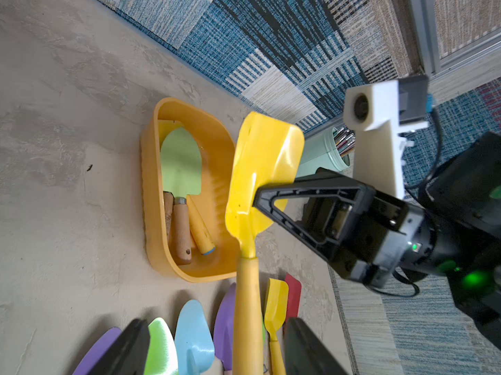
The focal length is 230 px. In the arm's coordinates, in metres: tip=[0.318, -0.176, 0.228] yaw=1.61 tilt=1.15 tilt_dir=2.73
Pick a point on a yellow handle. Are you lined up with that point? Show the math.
Yellow handle: at (248, 345)
Going straight down, the gripper lands at: (70, 330)
Error right in the image ~ 0.077 m
Error up in the image ~ -0.010 m
Image right, in the arm's axes = (cos(yaw), sin(yaw)) = (cos(1.61), sin(1.61)) = (-0.039, 0.999)
Image up, in the arm's axes = (-sin(yaw), cos(yaw)) = (-0.999, -0.039)
Move = error right * image right + error up * image up = 0.077 * (-0.039, 0.999) + (-0.010) * (-0.999, -0.039) = (0.007, 0.077) m
Goal = tip + move = (0.318, -0.176) + (0.007, 0.077) = (0.325, -0.099) m
Distance to move = sqrt(0.007**2 + 0.077**2) = 0.077 m
Lined up (within 0.02 m)? 0.077 >= 0.02, so no
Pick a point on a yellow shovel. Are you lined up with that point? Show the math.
Yellow shovel: at (269, 145)
Going straight down, the gripper lands at: (70, 330)
Error right in the image ~ 0.044 m
Error up in the image ~ 0.112 m
Image right, in the arm's axes = (cos(yaw), sin(yaw)) = (cos(1.61), sin(1.61)) = (-0.039, 0.999)
Image up, in the arm's axes = (-sin(yaw), cos(yaw)) = (-0.999, -0.039)
Move = error right * image right + error up * image up = 0.044 * (-0.039, 0.999) + 0.112 * (-0.999, -0.039) = (-0.114, 0.040) m
Goal = tip + move = (0.318, -0.176) + (-0.114, 0.040) = (0.204, -0.136) m
Distance to move = sqrt((-0.114)**2 + 0.040**2) = 0.121 m
Lined up (within 0.02 m)? 0.121 >= 0.02, so no
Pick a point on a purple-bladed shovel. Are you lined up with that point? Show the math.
Purple-bladed shovel: at (223, 327)
Going straight down, the gripper lands at: (70, 330)
Error right in the image ~ 0.206 m
Error up in the image ~ 0.005 m
Image right, in the arm's axes = (cos(yaw), sin(yaw)) = (cos(1.61), sin(1.61)) = (-0.039, 0.999)
Image up, in the arm's axes = (-sin(yaw), cos(yaw)) = (-0.999, -0.039)
Move = error right * image right + error up * image up = 0.206 * (-0.039, 0.999) + 0.005 * (-0.999, -0.039) = (-0.013, 0.206) m
Goal = tip + move = (0.318, -0.176) + (-0.013, 0.206) = (0.305, 0.030) m
Distance to move = sqrt((-0.013)**2 + 0.206**2) = 0.206 m
Lined up (within 0.02 m)? 0.206 >= 0.02, so no
